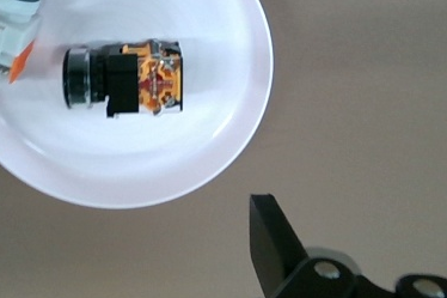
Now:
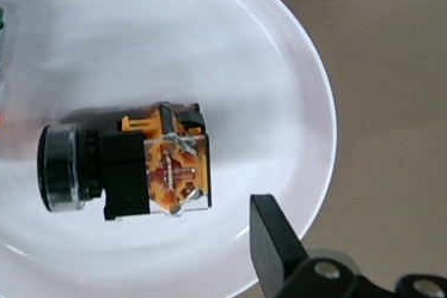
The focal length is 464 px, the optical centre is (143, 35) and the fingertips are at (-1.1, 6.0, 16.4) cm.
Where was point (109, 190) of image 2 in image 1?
[111, 94]
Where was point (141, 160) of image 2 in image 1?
[135, 73]
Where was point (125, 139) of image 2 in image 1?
[124, 57]
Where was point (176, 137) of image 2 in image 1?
[160, 56]
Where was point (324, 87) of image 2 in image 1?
[266, 35]
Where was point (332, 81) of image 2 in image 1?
[275, 34]
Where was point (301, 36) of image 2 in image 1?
out of view
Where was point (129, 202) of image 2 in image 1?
[125, 103]
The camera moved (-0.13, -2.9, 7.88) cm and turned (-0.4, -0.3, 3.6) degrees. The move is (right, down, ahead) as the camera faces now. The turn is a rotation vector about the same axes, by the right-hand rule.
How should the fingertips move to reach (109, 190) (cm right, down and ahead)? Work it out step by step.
Same point in image 1: (111, 94)
Lens distortion: small
With the camera's turn undone = (111, 94) rotated by (0.4, 0.3, -3.6) degrees = (117, 93)
Parallax in y = 93 - 190 = -97 px
Pixels from centre = 93 - 35 = 58 px
Depth = (focal length * move down - pixels from centre * move ahead) / parallax = (464 * (-2.9) - 58 * 7.88) / (-97) = (-1345.6 - 457.04) / (-97) = -1802.64 / (-97) = 18.6 cm
Right of the camera = (x - centre x) * depth / focal length = (109 - 143) * 18.6 / 464 = -1.4 cm
Down from the camera = (y - centre y) * depth / focal length = (190 - 35) * 18.6 / 464 = 6.2 cm
Offset = (right, down, depth) - fingertips = (-1.4, 6.2, 18.6) - (-1.1, 6.0, 16.4) = (-0.3, 0.2, 2.2) cm
Between the fingers? no
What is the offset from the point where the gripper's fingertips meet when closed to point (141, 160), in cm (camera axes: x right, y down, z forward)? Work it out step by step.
Same point in image 1: (135, 73)
Lens distortion: small
With the camera's turn undone = (135, 73) rotated by (0.4, 0.3, -3.6) degrees = (140, 70)
Parallax in y = 70 - 160 = -90 px
Pixels from centre = 70 - 35 = 35 px
Depth = (focal length * move down - pixels from centre * move ahead) / parallax = (464 * (-2.9) - 35 * 7.88) / (-90) = (-1345.6 - 275.8) / (-90) = -1621.4 / (-90) = 18.0 cm
Right of the camera = (x - centre x) * depth / focal length = (141 - 143) * 18.0 / 464 = -0.1 cm
Down from the camera = (y - centre y) * depth / focal length = (160 - 35) * 18.0 / 464 = 4.8 cm
Offset = (right, down, depth) - fingertips = (-0.1, 4.8, 18.0) - (-1.1, 6.0, 16.4) = (1.0, -1.2, 1.6) cm
Between the fingers? no
